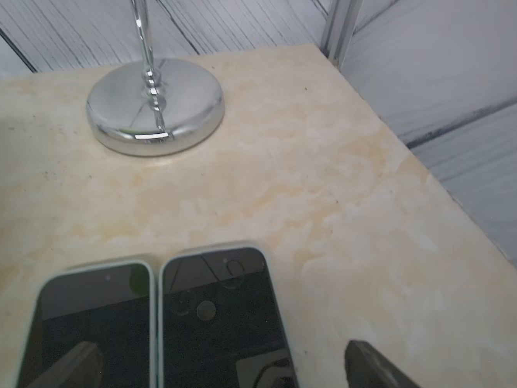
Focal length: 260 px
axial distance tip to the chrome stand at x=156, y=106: 197 mm
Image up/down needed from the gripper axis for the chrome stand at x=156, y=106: up
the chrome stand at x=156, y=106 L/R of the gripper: left
